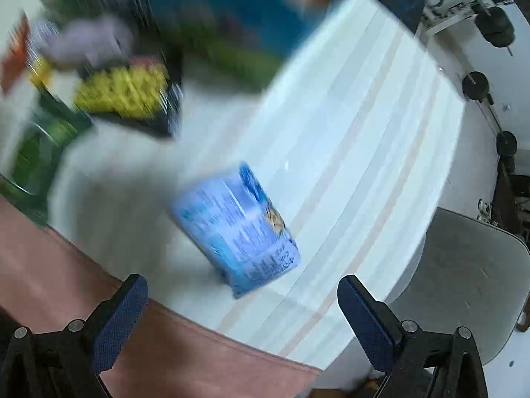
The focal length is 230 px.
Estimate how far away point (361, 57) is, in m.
0.18
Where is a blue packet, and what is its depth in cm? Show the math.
Position in the image: (240, 233)
Endpoints: (202, 252), (273, 206)
Size in the image = sqrt((273 - 202)**2 + (252 - 206)**2) = 85 px
Actual size ~ 6.3 cm
Distance = focal length * actual size / size in the image = 230 * 6.3 / 85 = 17.0 cm
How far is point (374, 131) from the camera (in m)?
0.20
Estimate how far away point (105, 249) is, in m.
0.19
